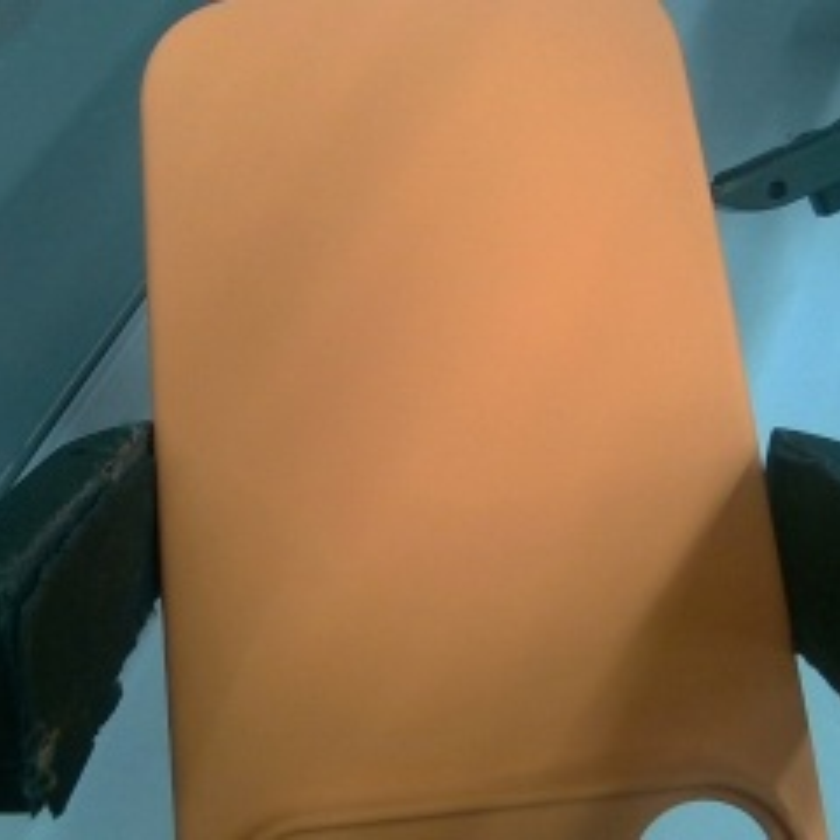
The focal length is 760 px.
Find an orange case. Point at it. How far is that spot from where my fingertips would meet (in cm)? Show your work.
Where the fingertips would meet: at (457, 470), depth ≈ 11.4 cm
Orange case: at (481, 659), depth ≈ 8.0 cm
Ahead = object depth − fingertip depth = 8.0 − 11.4 = -3.4 cm
Right of the fingertips ≈ 0.0 cm
Down from the fingertips ≈ 1.8 cm
Total distance = √(ahead² + right² + down²) = √((-3.4)² + 0.0² + 1.8²) = 3.8 cm
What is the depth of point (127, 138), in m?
0.186
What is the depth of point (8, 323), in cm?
16.9
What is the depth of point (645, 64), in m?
0.093
